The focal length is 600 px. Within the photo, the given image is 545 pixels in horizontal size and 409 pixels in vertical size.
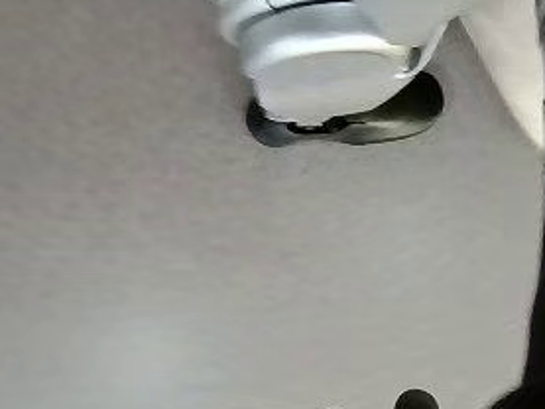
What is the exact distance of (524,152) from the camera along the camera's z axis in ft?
1.421

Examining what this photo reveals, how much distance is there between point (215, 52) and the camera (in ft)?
1.557

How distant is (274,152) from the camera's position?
466 millimetres

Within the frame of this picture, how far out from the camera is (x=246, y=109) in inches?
18.49

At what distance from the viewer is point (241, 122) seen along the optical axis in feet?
1.545
